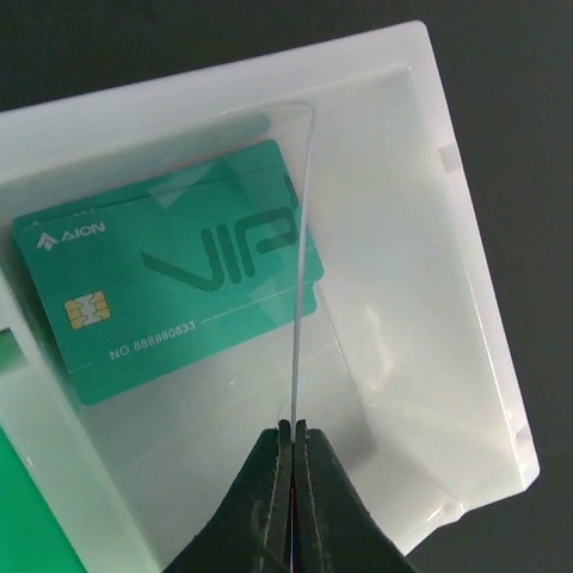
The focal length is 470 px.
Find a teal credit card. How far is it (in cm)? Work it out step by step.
Pixel: (162, 271)
Endpoints: (47, 314), (299, 213)
Apparent size = √((299 - 47)² + (314 - 213)²) = 271 px
True size ≈ 9.0 cm
Distance from the camera = focal length × true size / apparent size = 470 × 9.0 / 271 = 15.6 cm
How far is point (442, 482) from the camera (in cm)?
17.7
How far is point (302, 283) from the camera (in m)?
0.177
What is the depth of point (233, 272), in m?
0.163
